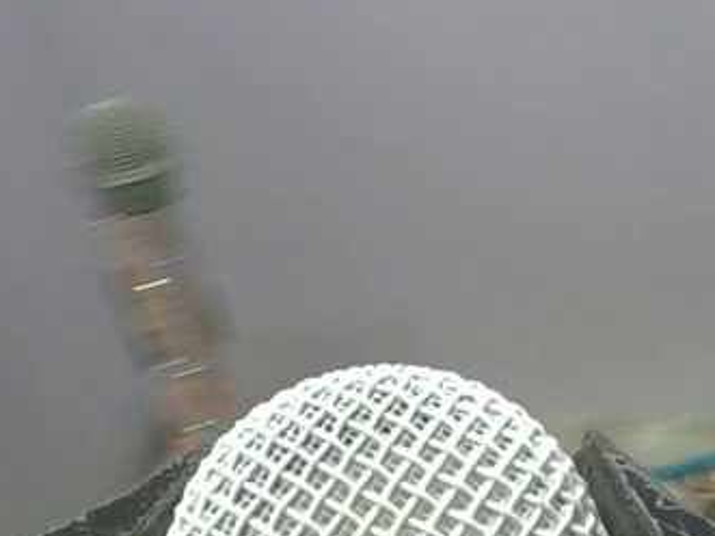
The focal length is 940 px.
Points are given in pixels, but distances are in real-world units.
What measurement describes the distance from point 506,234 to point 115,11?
33.8 centimetres

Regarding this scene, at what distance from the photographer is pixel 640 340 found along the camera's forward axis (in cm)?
81.3

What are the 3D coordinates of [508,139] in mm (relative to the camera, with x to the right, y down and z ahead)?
(117, -97, 711)

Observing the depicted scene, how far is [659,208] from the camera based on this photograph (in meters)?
0.728

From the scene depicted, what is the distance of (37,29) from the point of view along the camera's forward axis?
0.694 m

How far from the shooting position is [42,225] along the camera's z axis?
690mm

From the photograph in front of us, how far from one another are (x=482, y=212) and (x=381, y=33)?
16.8cm

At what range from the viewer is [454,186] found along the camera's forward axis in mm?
746

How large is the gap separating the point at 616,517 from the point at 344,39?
61.2cm

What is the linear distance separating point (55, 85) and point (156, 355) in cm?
28.1

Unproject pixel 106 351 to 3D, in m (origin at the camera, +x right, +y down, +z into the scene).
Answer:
(-0.201, 0.069, 0.782)

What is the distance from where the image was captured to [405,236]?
78.2 cm

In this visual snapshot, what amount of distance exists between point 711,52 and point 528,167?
0.521 ft

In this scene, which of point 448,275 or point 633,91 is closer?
point 633,91

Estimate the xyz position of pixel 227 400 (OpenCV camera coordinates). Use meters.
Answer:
(-0.075, 0.080, 0.563)

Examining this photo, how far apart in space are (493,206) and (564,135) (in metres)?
0.085

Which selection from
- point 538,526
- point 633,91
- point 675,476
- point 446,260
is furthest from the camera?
point 446,260

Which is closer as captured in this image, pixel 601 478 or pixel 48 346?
pixel 601 478

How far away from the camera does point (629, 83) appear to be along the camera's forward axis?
26.30 inches

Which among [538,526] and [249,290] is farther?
[249,290]

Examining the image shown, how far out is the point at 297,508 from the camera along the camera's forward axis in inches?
3.77

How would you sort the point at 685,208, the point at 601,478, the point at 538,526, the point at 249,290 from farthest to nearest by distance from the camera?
the point at 249,290
the point at 685,208
the point at 601,478
the point at 538,526

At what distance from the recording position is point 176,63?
0.716m
